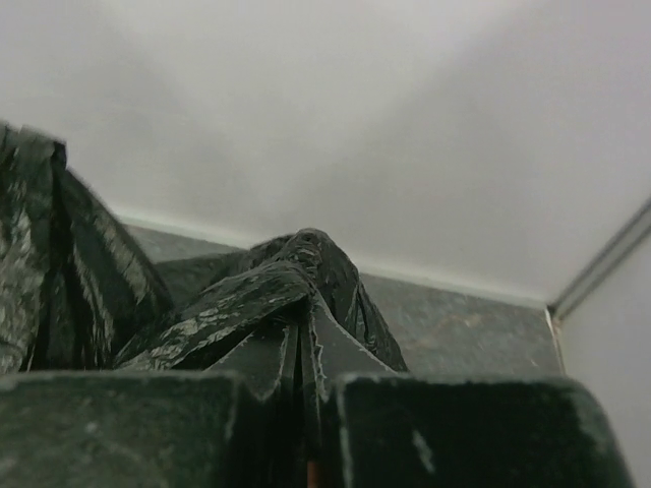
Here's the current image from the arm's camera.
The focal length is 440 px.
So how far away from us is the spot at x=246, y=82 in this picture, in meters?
0.611 meters

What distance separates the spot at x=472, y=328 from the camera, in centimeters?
76.1 centimeters

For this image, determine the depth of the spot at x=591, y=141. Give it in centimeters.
60.1 centimeters

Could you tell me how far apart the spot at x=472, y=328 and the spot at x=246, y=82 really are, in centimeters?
53.9 centimeters

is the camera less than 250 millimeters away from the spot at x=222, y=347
yes

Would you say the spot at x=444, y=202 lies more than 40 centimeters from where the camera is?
yes

